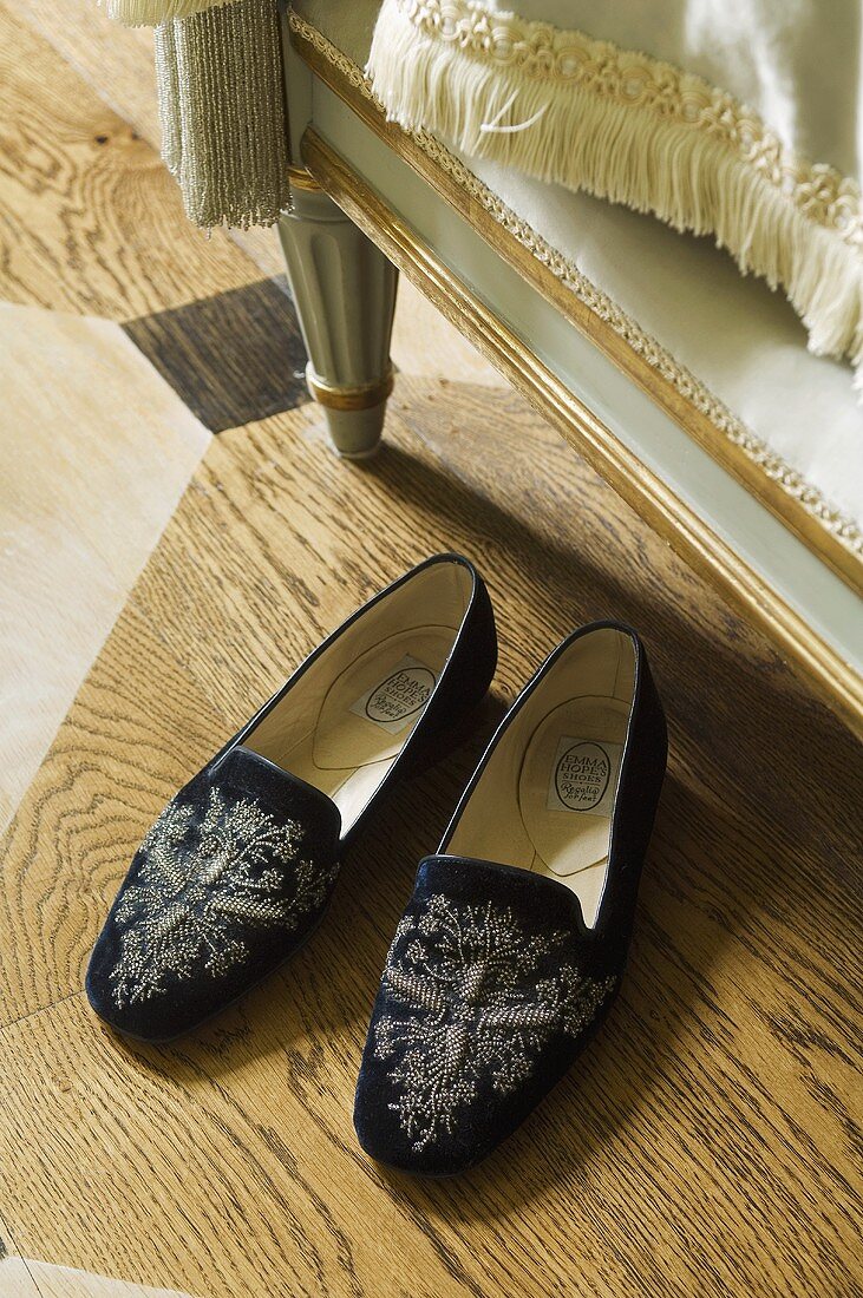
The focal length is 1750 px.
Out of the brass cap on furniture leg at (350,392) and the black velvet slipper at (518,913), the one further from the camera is the brass cap on furniture leg.
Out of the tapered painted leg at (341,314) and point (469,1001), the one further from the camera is the tapered painted leg at (341,314).
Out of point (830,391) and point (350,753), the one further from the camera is point (350,753).
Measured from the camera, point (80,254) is 109.2 centimetres away.
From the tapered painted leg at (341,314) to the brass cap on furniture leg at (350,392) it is 5.5 centimetres.
